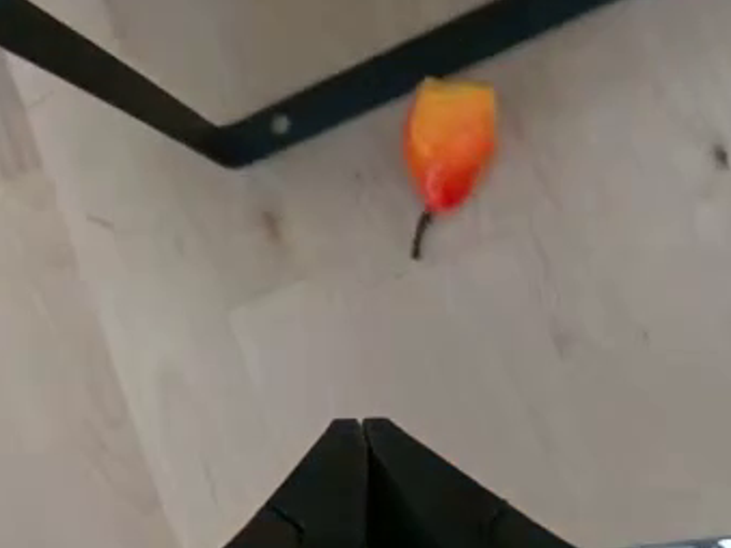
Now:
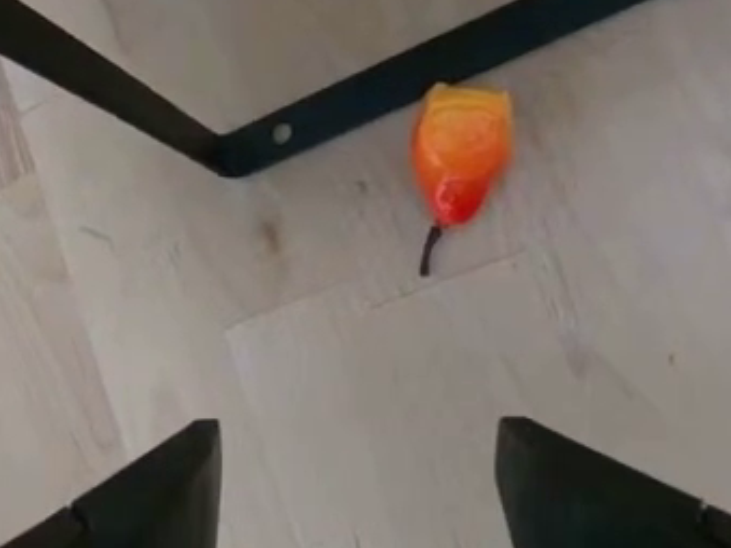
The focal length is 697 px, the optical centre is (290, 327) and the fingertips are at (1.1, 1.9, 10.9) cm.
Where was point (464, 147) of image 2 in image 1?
[453, 138]
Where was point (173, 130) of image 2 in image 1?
[175, 123]
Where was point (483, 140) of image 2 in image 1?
[470, 131]
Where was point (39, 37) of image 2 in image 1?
[57, 43]
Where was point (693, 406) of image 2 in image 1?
[665, 378]
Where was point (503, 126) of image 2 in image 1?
[488, 117]
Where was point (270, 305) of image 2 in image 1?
[271, 288]
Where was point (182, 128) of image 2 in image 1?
[184, 120]
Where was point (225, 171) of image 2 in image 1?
[226, 162]
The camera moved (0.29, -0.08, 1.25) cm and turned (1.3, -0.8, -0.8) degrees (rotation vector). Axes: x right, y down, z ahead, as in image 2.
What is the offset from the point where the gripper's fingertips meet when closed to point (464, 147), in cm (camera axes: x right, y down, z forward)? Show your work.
In image 1: (453, 138)
Lens distortion: small, but the point shifts too little to triangulate reliably
Estimated depth ≈ 17.4 cm
Right of the camera = (x − centre x) × depth ÷ focal length = (464 − 290) × 17.4 ÷ 697 = 4.3 cm
Down from the camera = (y − centre y) × depth ÷ focal length = (147 − 327) × 17.4 ÷ 697 = -4.5 cm
From the fingertips = (right, down, depth) − fingertips = (4.3, -4.5, 17.4) − (1.1, 1.9, 10.9) = (3.2, -6.4, 6.5) cm
Between the fingers? no
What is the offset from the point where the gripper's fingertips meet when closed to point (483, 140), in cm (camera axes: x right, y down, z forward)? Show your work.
In image 1: (470, 131)
Lens distortion: small
With the camera's turn undone = (470, 131) rotated by (-1.3, 0.8, 0.8) degrees = (482, 150)
Parallax in y = 150 − 140 = 10 px
Pixels from centre = 150 − 327 = -177 px
Depth = (focal length × move down − pixels from centre × move ahead) ÷ parallax = (697 × (-0.08) − (-177) × 1.25) ÷ 10 = (-55.76 − (-221.25)) ÷ 10 = 165.49 ÷ 10 = 16.5 cm
Right of the camera = (x − centre x) × depth ÷ focal length = (483 − 290) × 16.5 ÷ 697 = 4.6 cm
Down from the camera = (y − centre y) × depth ÷ focal length = (140 − 327) × 16.5 ÷ 697 = -4.4 cm
From the fingertips = (right, down, depth) − fingertips = (4.6, -4.4, 16.5) − (1.1, 1.9, 10.9) = (3.5, -6.3, 5.6) cm
Between the fingers? no
